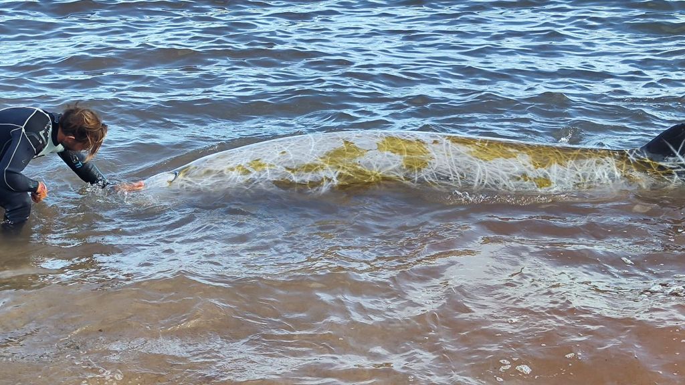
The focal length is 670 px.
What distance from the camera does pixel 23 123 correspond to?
536cm

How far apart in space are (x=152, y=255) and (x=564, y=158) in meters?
3.70

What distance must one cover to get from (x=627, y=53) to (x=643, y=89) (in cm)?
210

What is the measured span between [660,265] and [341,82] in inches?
251

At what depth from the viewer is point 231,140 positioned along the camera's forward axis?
786 cm

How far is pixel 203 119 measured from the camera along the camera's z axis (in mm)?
8625

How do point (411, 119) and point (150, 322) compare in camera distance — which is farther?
point (411, 119)

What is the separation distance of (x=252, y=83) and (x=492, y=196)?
5245 millimetres

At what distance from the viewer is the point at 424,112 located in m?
8.84

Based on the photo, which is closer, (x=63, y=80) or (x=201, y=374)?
(x=201, y=374)

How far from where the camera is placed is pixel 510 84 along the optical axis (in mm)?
10039

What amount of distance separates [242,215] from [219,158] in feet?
2.95

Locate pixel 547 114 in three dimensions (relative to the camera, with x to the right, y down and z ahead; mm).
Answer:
(2702, -1027, 8836)

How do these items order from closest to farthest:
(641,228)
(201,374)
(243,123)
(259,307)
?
(201,374) → (259,307) → (641,228) → (243,123)

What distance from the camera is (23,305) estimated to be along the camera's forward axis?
3.83m

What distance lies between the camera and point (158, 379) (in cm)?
312

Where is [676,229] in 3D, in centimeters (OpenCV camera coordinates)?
(257, 29, 515)

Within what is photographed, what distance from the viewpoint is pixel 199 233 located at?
16.8 feet

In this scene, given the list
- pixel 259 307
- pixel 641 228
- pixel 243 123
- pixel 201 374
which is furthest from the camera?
pixel 243 123

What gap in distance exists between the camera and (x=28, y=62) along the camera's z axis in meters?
10.6

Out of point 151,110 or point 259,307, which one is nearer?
point 259,307

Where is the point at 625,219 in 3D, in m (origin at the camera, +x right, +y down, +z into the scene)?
(2.25, 0.22, 5.33)

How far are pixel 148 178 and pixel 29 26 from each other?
7.99m
